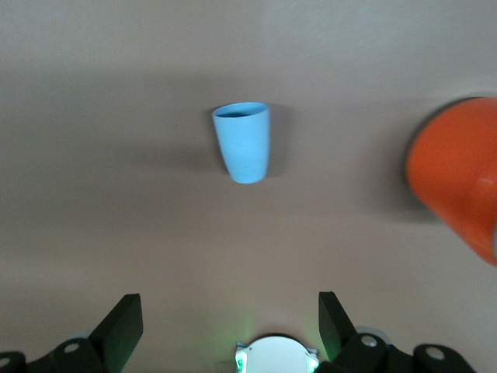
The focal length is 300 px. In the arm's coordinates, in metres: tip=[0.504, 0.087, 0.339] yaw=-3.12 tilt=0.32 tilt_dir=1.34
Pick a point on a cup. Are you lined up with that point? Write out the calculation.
Cup: pixel (243, 142)
Spot straight below the gripper: (256, 147)
Offset right in the image ≈ -0.017 m
Offset up in the image ≈ 0.008 m
Image right, in the arm's axes = (cos(yaw), sin(yaw)) = (cos(-3.12), sin(-3.12)) = (-1.000, -0.022)
Image up, in the arm's axes = (-sin(yaw), cos(yaw)) = (0.022, -1.000)
Move = offset right × image right + offset up × image up = -0.017 × (-1.000, -0.022) + 0.008 × (0.022, -1.000) = (0.017, -0.008) m
Target = tip + move = (0.504, 0.087) + (0.017, -0.008) = (0.521, 0.079) m
Distance to move = √(0.017² + (-0.008)²) = 0.019 m
Lined up (within 0.02 m)? 0.019 < 0.02, so yes
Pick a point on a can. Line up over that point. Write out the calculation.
Can: pixel (458, 175)
Spot straight below the gripper: (256, 147)
Offset right in the image ≈ 0.241 m
Offset up in the image ≈ -0.011 m
Image right, in the arm's axes = (cos(yaw), sin(yaw)) = (cos(-3.12), sin(-3.12)) = (-1.000, -0.022)
Image up, in the arm's axes = (-sin(yaw), cos(yaw)) = (0.022, -1.000)
Move = offset right × image right + offset up × image up = 0.241 × (-1.000, -0.022) + (-0.011) × (0.022, -1.000) = (-0.241, 0.006) m
Target = tip + move = (0.504, 0.087) + (-0.241, 0.006) = (0.263, 0.093) m
Distance to move = √((-0.241)² + 0.006²) = 0.241 m
Lined up before moving (within 0.02 m)? 0.241 ≥ 0.02, so no
